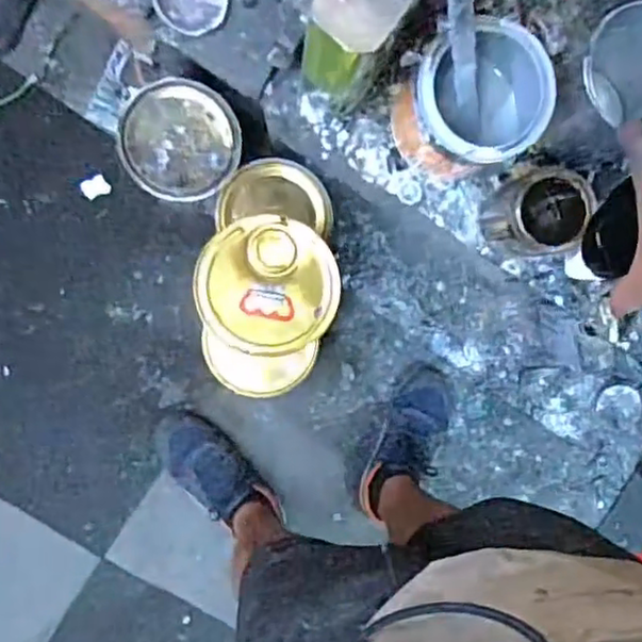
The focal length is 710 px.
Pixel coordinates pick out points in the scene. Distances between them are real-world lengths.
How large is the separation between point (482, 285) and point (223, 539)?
24.45 inches

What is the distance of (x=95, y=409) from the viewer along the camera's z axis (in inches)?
47.82

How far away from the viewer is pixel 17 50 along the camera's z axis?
3.899 ft

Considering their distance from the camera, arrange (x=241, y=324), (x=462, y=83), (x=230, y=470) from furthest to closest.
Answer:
(x=230, y=470), (x=241, y=324), (x=462, y=83)

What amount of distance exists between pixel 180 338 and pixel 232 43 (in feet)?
2.071

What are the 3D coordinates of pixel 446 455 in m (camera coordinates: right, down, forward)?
(0.221, 0.236, 1.214)

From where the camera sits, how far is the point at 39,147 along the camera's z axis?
1195 mm

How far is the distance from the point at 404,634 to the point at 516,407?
35.65 inches

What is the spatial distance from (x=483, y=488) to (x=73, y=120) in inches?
36.24

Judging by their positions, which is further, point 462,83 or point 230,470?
point 230,470

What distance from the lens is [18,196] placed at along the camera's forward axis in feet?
3.937

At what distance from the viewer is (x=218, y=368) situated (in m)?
0.991

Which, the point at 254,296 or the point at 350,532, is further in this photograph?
the point at 350,532

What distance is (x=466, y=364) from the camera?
1226 mm

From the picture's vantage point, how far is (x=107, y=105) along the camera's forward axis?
1.212 meters

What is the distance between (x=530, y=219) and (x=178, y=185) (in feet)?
1.685

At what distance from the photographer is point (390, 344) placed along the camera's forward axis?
3.993ft

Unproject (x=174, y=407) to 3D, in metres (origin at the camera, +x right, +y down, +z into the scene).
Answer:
(-0.239, 0.143, 1.183)

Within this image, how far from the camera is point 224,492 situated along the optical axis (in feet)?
3.779

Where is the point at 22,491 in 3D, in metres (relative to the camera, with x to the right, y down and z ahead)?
(-0.497, 0.288, 1.226)

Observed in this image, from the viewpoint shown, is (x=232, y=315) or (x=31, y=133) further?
(x=31, y=133)

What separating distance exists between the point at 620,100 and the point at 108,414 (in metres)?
0.923

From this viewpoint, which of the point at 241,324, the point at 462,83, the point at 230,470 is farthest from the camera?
the point at 230,470
